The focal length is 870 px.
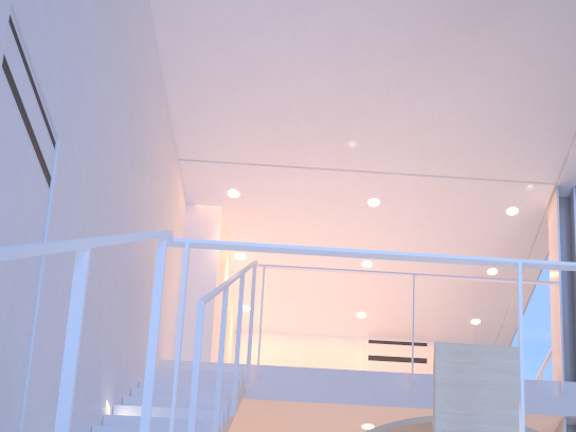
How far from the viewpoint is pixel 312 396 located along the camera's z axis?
378 cm

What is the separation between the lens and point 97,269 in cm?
290

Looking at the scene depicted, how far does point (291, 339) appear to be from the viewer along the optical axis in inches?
218

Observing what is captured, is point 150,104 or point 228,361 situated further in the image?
point 228,361

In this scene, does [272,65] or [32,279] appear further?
[272,65]

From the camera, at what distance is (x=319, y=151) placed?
443 centimetres

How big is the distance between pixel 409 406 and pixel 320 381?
40cm

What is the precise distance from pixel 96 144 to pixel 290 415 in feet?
4.69

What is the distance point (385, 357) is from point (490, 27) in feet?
6.93

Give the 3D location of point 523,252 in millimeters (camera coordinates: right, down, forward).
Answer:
(1211, 155, 4836)

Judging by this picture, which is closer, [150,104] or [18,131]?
[18,131]

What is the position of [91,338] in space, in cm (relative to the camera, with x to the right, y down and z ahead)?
(-59, 34, 277)

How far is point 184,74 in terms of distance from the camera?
4173mm

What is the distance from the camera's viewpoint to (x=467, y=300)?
5177mm

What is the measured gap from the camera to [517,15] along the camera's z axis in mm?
3837

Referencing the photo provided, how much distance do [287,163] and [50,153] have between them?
6.78 feet

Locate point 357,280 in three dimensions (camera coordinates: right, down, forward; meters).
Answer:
(0.37, 0.31, 5.11)

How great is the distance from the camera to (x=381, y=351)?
547 cm

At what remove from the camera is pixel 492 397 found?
1868mm

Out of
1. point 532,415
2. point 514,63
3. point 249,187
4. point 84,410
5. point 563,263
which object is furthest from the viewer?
point 249,187

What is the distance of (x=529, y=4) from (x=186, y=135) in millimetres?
1515

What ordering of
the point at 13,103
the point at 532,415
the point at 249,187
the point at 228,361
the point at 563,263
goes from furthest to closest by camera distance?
the point at 228,361
the point at 249,187
the point at 532,415
the point at 13,103
the point at 563,263

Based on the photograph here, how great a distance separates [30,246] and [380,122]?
3.37m
